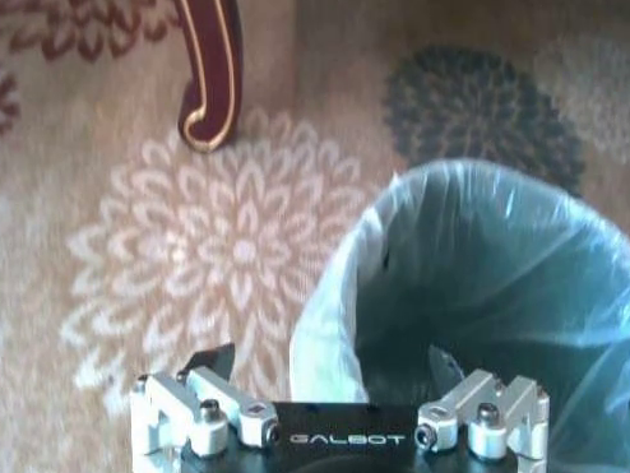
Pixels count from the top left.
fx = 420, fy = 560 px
The trash bin at <512, 290> lies at roughly 0.39 m from the camera.
The spot at <3, 455> lies at roughly 0.45 m from the camera.
The spot at <149, 284> lies at roughly 0.57 m from the camera.
The spot at <105, 242> lies at roughly 0.59 m from the camera.
The spot at <133, 316> lies at roughly 0.54 m from the camera.
The spot at <60, 8> lies at roughly 0.82 m from the camera.
The straight-line distance between the spot at <273, 125> and the trash bin at <512, 290> is 0.47 m.
